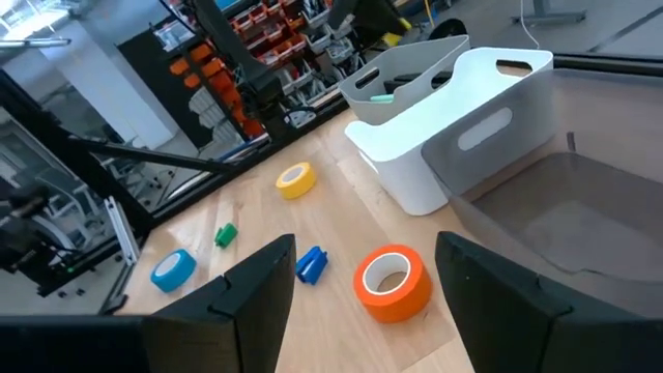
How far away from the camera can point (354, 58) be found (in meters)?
2.316

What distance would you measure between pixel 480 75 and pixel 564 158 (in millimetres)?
158

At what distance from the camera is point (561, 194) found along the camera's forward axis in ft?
0.926

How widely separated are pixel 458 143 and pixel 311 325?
21.4 centimetres

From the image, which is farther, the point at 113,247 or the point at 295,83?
the point at 295,83

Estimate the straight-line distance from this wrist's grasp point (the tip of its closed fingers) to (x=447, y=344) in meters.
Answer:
0.169

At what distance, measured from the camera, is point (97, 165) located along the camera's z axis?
0.653 m

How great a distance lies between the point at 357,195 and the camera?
43.9 centimetres

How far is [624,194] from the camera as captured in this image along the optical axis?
254 mm

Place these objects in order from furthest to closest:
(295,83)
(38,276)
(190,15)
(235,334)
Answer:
(295,83), (38,276), (190,15), (235,334)

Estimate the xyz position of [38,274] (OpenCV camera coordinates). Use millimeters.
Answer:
(-635, 185, 716)

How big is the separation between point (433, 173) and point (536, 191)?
9.6 centimetres

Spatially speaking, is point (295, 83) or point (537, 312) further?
point (295, 83)

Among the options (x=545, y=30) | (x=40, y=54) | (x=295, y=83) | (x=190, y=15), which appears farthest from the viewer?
(x=40, y=54)

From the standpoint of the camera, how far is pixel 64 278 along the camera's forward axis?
734 millimetres

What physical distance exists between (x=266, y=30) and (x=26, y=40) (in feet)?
11.179

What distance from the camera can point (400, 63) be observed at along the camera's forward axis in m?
0.588

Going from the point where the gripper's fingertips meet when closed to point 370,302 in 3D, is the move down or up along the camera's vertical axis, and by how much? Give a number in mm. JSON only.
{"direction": "down", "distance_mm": 71}

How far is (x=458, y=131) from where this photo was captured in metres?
0.299

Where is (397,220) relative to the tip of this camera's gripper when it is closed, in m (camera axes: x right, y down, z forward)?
(0.059, 0.016, 0.253)

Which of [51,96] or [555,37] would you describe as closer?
[555,37]

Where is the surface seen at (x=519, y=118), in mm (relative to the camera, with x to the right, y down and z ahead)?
(172, -64, 306)

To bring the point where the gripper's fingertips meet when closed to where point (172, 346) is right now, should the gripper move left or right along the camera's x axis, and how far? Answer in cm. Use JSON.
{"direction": "left", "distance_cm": 3.0}

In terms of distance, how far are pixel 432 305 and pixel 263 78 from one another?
54.2 cm

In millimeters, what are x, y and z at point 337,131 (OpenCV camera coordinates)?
(9, -113, 659)

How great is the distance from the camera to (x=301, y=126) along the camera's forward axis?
28.50 inches

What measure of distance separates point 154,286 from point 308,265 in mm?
316
